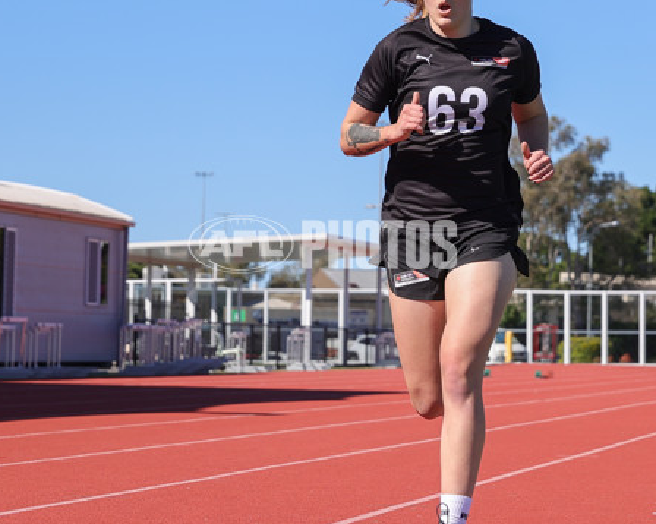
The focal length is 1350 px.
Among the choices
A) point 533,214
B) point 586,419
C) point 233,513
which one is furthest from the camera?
point 533,214

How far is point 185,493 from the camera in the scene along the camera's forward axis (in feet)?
24.2

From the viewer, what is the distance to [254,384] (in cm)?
2422

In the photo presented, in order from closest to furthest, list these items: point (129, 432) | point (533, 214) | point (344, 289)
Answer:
point (129, 432), point (344, 289), point (533, 214)

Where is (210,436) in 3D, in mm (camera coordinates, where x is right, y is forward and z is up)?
(-1008, 11589, -1497)

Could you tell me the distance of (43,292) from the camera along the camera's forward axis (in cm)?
2740

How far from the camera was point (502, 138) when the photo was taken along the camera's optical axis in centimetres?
504

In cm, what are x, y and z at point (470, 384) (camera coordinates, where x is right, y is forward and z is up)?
(51, 483, -44)

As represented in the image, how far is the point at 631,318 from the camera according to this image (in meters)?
48.4

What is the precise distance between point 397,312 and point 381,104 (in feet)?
2.60

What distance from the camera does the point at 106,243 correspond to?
29846 mm

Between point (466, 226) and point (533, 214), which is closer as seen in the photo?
point (466, 226)

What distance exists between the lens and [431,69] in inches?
196

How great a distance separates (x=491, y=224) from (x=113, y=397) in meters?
14.1

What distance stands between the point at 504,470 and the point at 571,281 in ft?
195

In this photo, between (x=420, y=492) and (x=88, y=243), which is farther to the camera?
(x=88, y=243)

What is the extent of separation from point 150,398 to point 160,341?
12.5 meters

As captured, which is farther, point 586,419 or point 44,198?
point 44,198

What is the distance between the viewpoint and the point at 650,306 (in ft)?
158

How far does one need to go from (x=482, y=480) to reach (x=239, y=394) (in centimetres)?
1174

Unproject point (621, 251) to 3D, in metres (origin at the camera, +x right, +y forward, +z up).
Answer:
(14.11, 65.03, 0.53)

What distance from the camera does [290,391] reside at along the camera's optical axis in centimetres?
2125

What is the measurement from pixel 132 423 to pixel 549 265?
53822 mm
